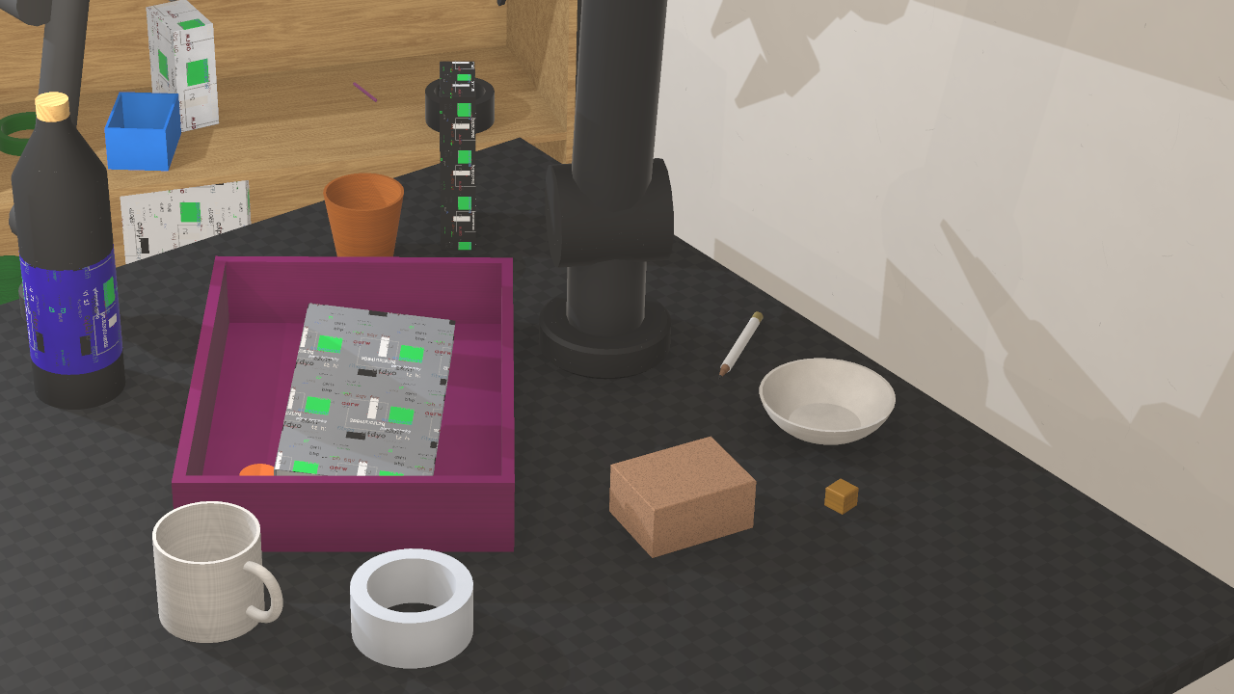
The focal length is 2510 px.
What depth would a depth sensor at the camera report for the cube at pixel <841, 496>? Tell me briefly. 2.31m.
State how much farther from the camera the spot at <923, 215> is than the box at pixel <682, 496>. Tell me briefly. By about 0.49m.
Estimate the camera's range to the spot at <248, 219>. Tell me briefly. Roughly 3.78m from the viewpoint.
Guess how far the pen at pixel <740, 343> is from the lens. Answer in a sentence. It's roughly 2.55m from the lens.
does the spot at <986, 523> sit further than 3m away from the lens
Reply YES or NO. NO.
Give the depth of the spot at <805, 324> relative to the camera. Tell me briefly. 2.60m or so.
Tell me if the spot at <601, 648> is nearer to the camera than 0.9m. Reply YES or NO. NO.
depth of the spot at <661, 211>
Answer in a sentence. It's roughly 2.43m from the lens.
